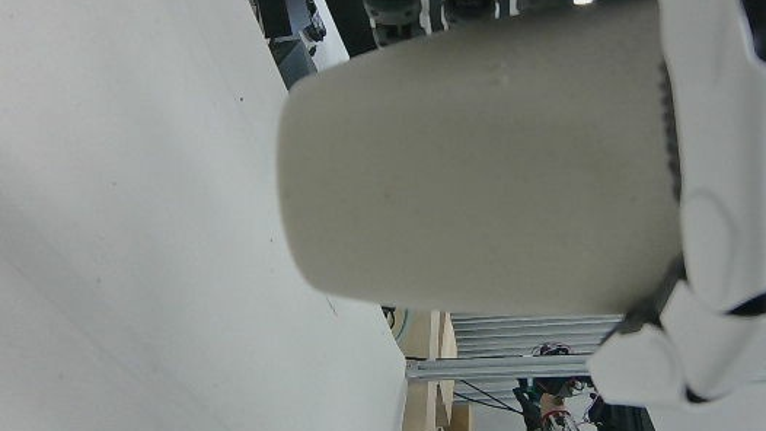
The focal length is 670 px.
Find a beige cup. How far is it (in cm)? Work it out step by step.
Location: (481, 160)
Edge pixels: (460, 30), (490, 315)
Size in the image = √((490 − 460)² + (315 − 30)²) = 287 px
True size ≈ 5.0 cm
Distance from the camera = focal length × true size / size in the image = 670 × 5.0 / 287 = 11.7 cm
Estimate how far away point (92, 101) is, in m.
0.45
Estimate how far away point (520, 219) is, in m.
0.11
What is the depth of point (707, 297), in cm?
8.8
